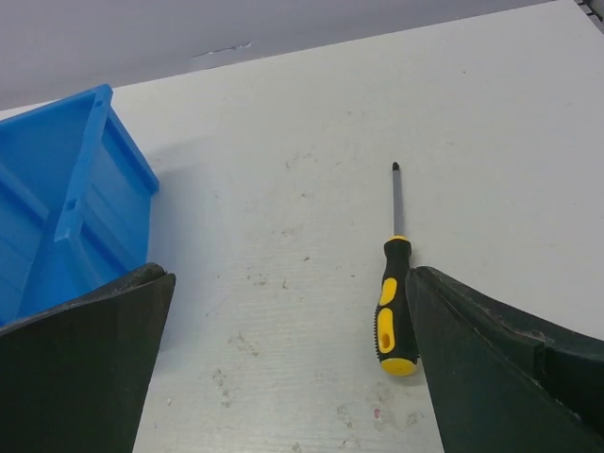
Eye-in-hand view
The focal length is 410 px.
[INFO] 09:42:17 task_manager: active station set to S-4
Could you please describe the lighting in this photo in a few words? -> Fairly even, soft lighting
How far from point (134, 208) is the screwdriver at (395, 302)? Tell me briefly. -> Just about 25.6cm.
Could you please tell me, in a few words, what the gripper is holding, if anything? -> Nothing, it isn't holding anything
How far away does point (147, 77) sit from the point where this was shot? Answer in a sentence. -> Point (147, 77) sits about 65.9cm away.
Depth estimate for the screwdriver at (395, 302), please. Answer in a sentence. -> I'd estimate 25.8cm.
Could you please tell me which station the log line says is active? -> S-4
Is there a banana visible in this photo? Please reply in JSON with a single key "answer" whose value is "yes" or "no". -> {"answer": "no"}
Who is nearer to the camera, point (455, 384) or point (134, 208)? Answer in a sentence. -> That's point (455, 384).
